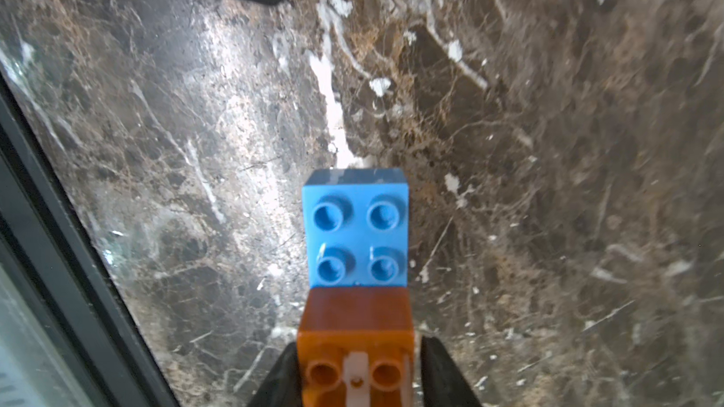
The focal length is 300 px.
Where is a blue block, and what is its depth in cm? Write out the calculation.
Location: (353, 202)
Edge pixels: (305, 228), (408, 227)
Size in pixels = √((408 - 305)² + (228 - 227)²) = 103 px
Physical size ≈ 3.1 cm
Distance = focal length × physical size / size in pixels = 300 × 3.1 / 103 = 9.0 cm
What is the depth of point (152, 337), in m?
0.20
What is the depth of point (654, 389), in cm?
20.6
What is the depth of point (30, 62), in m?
0.15
